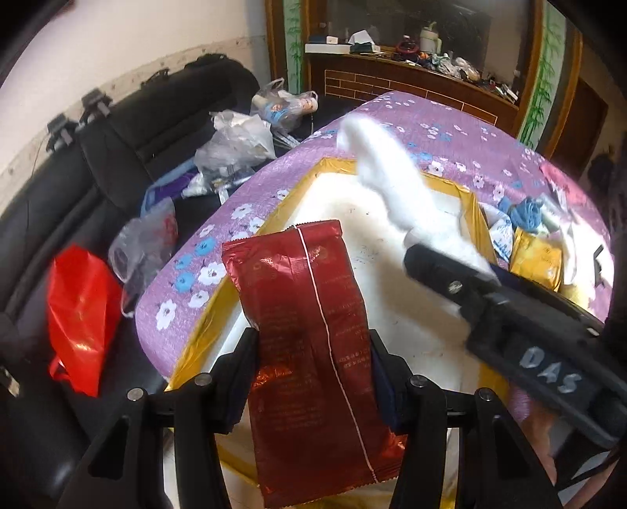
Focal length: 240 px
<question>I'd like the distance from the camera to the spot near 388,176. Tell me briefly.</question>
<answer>I'd say 0.116 m.</answer>
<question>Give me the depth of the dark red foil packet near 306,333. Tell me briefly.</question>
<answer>About 0.107 m.</answer>
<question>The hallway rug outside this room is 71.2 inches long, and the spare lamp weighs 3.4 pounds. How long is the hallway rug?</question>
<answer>The hallway rug is 71.2 inches long.</answer>
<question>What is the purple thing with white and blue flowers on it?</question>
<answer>It is a floral cloth covering the table.</answer>
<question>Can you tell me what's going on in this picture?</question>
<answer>A gripper is by a shiny red packet over a white surface edged with yellow tape, on a cluttered table beside a black sofa with plastic bags on it.</answer>
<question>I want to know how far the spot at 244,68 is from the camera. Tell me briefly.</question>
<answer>Roughly 0.974 m from the viewpoint.</answer>
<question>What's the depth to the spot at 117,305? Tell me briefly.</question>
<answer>Close to 0.460 m.</answer>
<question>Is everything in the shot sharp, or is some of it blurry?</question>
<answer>Most of it is fairly clear, but the fluffy white object near the middle looks blurred.</answer>
